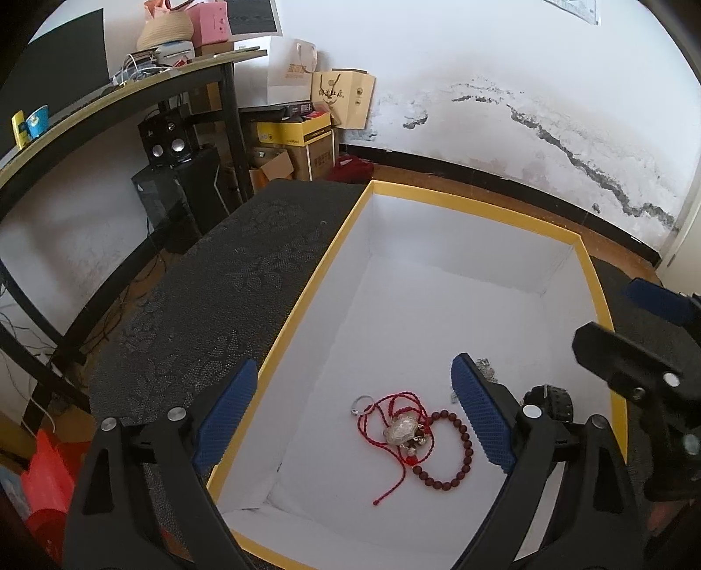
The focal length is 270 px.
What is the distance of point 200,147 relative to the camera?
2.568 feet

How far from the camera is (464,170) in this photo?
1.361 metres

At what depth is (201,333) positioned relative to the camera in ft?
0.886

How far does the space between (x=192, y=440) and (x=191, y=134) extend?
1008 mm

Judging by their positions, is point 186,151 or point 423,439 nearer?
point 423,439

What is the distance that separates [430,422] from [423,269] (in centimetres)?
18.3

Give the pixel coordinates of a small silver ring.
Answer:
[362,404]

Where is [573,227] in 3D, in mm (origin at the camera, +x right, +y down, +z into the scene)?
(1324, -342, 1176)

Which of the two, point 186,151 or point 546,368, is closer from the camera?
point 546,368

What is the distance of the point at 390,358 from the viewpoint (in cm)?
24.9

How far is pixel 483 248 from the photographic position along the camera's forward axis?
273mm

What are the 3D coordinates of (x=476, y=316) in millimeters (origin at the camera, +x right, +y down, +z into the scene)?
(138, 35, 276)

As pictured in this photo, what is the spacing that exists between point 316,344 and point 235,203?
0.976m

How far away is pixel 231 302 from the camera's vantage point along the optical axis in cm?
29.9

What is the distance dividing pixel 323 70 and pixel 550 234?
1582 mm

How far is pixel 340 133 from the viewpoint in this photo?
1.500m

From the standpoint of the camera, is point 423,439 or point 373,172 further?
point 373,172

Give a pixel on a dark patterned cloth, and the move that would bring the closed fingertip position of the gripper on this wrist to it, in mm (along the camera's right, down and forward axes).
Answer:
(210, 298), offset (-175, -17, 173)

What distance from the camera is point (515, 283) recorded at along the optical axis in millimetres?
288
